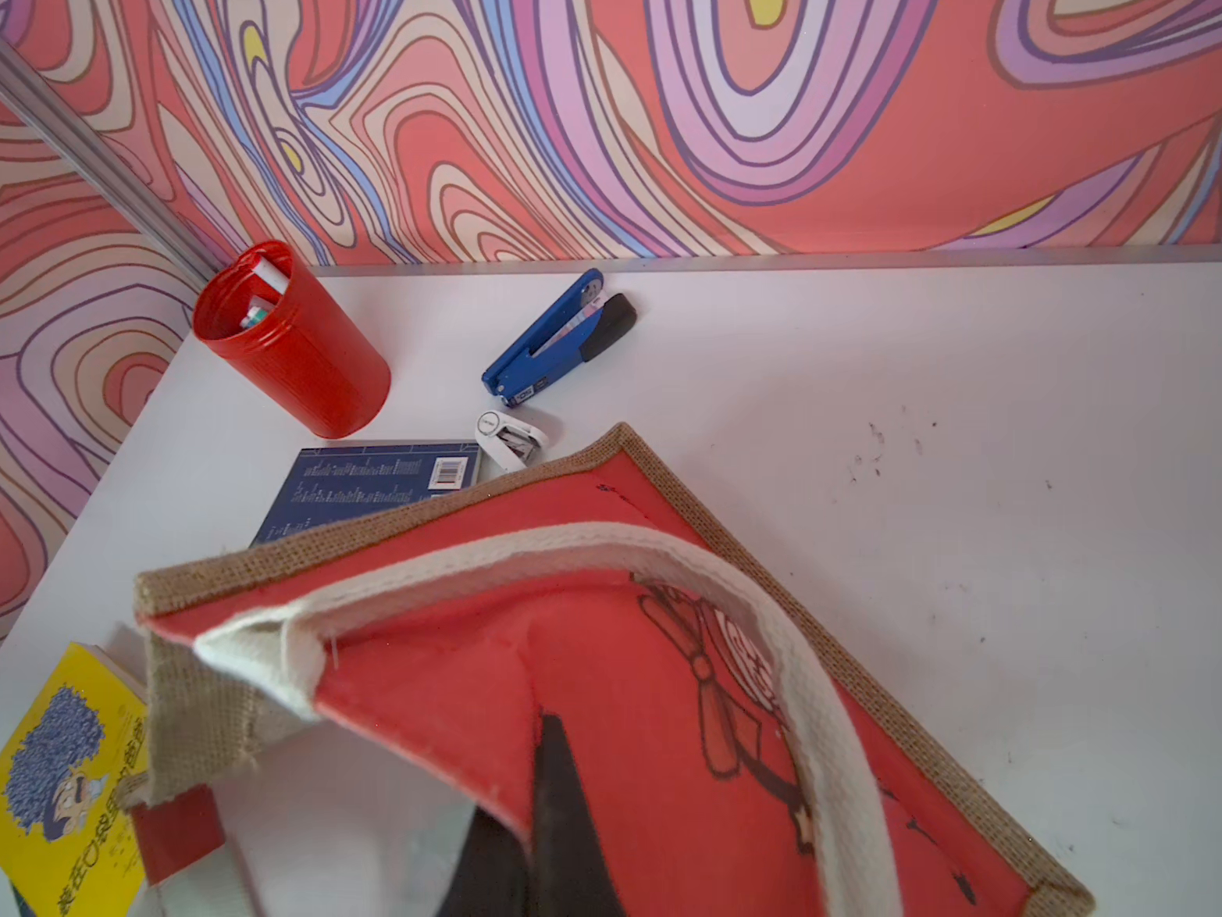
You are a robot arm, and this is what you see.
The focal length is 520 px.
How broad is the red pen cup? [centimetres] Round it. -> Maybe 10 cm.
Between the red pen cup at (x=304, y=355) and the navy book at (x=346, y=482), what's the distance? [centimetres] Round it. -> roughly 11 cm
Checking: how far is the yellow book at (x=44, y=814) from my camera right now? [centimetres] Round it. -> Estimated at 42 cm.
